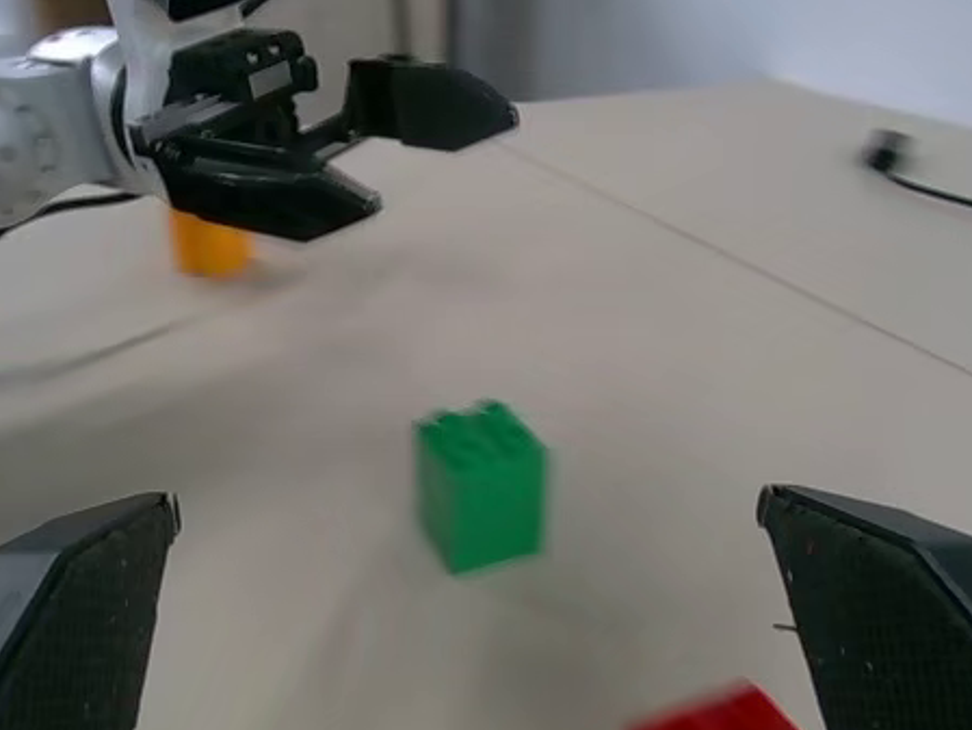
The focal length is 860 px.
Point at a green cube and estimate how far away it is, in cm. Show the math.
Position in the image: (481, 462)
Endpoints: (481, 403), (481, 566)
Size in the image = 566 − 403 = 163 px
Actual size ≈ 5.0 cm
Distance = focal length × actual size / size in the image = 860 × 5.0 / 163 = 26.4 cm
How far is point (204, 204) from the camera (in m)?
0.287
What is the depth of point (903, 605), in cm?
7.5
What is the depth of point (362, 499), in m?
0.293
